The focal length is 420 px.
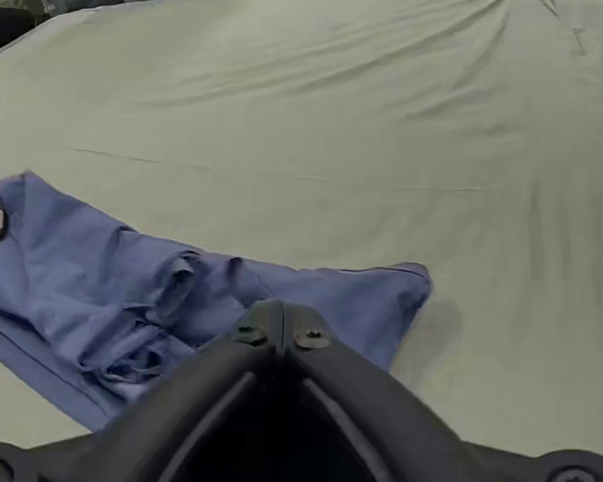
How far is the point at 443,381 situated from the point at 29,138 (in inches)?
24.47

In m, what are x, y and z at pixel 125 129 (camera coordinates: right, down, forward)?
(-0.238, -0.140, 0.524)

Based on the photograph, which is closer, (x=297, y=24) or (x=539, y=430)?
(x=539, y=430)

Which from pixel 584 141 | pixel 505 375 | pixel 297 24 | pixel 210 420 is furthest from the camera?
pixel 297 24

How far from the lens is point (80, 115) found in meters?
0.576

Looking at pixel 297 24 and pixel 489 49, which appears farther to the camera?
pixel 297 24

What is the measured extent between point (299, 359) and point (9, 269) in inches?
12.09

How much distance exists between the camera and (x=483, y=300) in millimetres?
290

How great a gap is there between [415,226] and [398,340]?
0.384 feet

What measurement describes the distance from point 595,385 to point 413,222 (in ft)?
0.635

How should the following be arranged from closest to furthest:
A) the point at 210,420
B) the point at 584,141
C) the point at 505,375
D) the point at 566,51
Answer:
the point at 210,420, the point at 505,375, the point at 584,141, the point at 566,51

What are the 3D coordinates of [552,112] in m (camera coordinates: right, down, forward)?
(0.299, -0.134, 0.430)

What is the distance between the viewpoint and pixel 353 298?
24.7 cm

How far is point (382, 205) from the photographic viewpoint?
37.0cm

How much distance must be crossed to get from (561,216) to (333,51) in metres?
0.450

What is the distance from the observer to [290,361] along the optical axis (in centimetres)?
9.3

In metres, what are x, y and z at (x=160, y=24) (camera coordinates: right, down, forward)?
(-0.348, -0.508, 0.891)

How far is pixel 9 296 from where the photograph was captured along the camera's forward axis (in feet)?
0.919

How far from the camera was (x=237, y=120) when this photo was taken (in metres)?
0.502

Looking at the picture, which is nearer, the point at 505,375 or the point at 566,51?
the point at 505,375

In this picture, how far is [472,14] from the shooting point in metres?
0.692

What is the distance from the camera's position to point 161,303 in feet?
0.853

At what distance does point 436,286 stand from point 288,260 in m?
0.115
